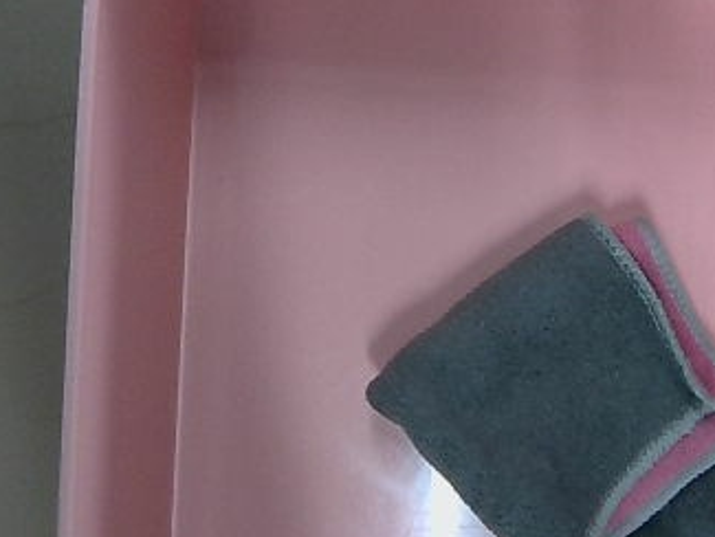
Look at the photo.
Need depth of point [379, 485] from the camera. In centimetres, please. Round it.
42
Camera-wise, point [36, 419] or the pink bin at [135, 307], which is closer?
pink bin at [135, 307]
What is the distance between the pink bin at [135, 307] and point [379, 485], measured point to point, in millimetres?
124
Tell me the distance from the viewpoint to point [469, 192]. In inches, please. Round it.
16
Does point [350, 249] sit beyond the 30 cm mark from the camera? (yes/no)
yes
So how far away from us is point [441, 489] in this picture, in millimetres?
416
